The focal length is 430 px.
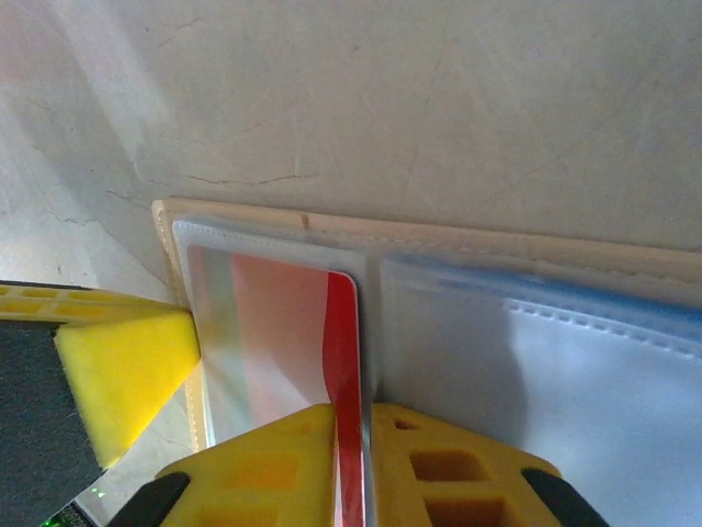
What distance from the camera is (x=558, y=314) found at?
66 mm

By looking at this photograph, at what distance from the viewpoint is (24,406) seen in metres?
0.087

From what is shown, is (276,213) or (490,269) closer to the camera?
(490,269)

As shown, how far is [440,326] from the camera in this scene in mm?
78

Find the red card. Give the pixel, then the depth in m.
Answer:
[287,331], 0.101 m

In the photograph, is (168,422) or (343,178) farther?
(168,422)

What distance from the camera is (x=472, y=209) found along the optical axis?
0.228 feet

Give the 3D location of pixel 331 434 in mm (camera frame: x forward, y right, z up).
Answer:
(78, -3, -31)

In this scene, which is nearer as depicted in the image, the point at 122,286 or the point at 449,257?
the point at 449,257

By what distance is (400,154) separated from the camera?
74mm

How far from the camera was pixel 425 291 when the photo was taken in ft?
0.258

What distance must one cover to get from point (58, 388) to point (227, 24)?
84 mm

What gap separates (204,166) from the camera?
0.346ft

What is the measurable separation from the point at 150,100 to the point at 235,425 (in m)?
0.096

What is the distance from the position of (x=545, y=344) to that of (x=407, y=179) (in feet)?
0.115

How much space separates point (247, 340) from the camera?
0.369 ft

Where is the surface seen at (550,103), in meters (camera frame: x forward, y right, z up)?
(0.058, 0.028, 0.022)

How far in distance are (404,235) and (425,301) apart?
13 mm
